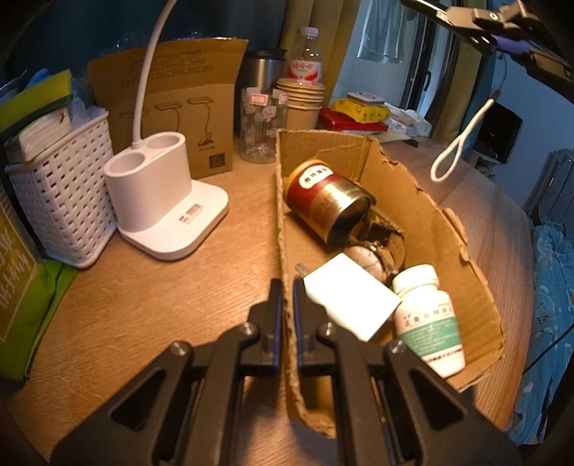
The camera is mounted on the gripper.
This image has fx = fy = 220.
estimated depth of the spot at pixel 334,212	167 millimeters
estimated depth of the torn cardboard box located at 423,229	157 millimeters
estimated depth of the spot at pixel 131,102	151 millimeters
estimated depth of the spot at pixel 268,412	97 millimeters
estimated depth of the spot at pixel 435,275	125 millimeters
